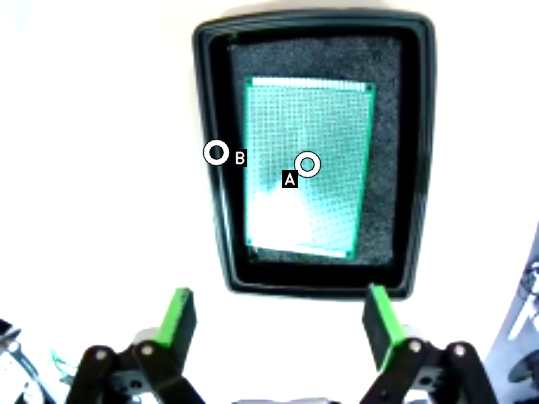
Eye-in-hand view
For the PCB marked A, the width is 8 centimeters.
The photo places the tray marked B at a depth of 19 centimeters.
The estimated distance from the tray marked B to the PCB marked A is 6 centimeters.
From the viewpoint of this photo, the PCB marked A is 19 centimeters away.
